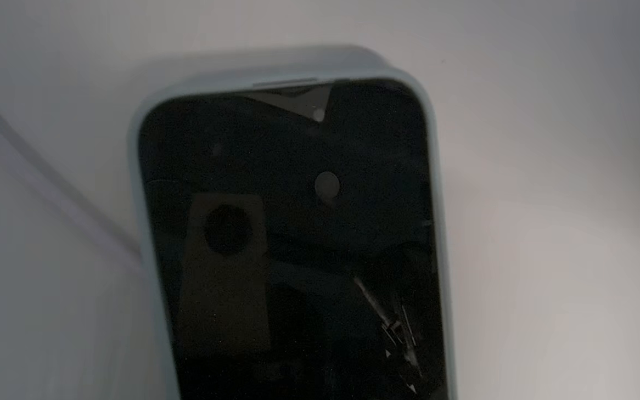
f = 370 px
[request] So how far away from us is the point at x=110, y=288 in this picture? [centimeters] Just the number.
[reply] 8.6
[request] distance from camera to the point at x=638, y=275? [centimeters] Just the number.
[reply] 12.2
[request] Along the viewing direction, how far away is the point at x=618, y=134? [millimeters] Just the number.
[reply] 122
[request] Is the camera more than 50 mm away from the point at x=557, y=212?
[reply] Yep.
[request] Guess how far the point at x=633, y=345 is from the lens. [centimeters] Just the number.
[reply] 12.1
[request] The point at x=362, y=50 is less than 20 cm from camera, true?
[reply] Yep.
